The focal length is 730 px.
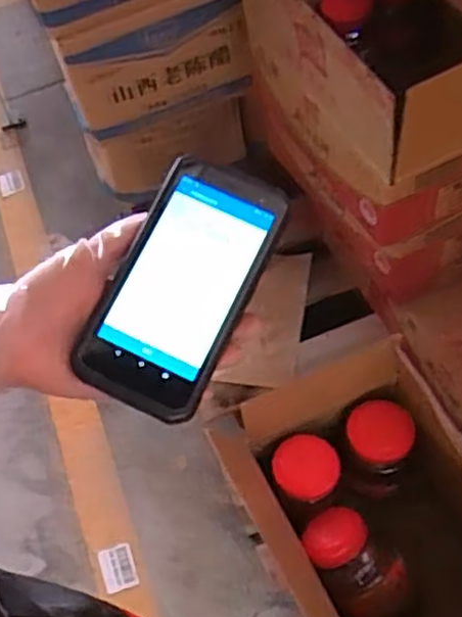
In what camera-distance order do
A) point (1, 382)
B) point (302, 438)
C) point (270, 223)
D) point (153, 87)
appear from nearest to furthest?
point (1, 382) → point (270, 223) → point (302, 438) → point (153, 87)

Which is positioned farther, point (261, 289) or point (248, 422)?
point (261, 289)

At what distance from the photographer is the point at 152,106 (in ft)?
4.174

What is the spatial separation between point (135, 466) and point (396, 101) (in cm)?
81.0

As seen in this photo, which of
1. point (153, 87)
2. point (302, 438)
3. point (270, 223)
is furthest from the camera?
point (153, 87)

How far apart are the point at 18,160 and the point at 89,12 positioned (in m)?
0.708

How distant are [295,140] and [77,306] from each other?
2.431 feet

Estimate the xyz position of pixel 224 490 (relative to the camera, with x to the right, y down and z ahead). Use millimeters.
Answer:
(-13, 323, 1270)

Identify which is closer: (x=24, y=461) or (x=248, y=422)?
(x=248, y=422)

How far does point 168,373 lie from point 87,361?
4.8 cm

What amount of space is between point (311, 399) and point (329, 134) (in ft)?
1.134

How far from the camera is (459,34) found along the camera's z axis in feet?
3.715

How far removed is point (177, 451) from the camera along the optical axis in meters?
1.314

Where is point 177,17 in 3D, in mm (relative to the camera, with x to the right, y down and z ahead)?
(-86, -448, 1156)

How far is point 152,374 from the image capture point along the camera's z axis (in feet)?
1.384

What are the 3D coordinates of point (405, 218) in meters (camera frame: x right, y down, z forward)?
(0.216, -0.112, 0.953)

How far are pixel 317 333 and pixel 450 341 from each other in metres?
0.246

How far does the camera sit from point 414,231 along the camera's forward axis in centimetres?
98.0

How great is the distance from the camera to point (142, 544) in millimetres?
1255

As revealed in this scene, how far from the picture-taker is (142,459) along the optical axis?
1322 millimetres

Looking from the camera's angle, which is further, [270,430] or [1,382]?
[270,430]

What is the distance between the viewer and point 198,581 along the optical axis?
48.06 inches

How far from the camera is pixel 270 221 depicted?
460mm
